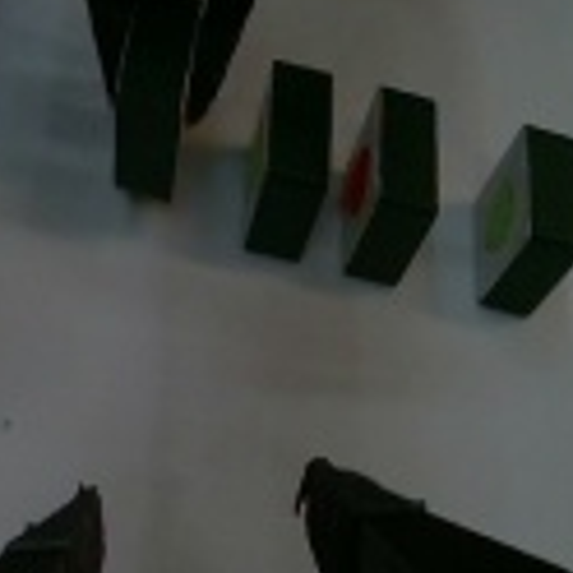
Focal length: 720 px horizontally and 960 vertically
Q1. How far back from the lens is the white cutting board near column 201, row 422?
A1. 22.1 centimeters.

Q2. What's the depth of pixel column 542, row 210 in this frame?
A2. 23.8 centimeters.

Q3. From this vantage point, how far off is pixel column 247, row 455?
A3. 22.1 centimeters.

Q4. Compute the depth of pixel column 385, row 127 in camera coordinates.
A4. 23.6 centimeters.

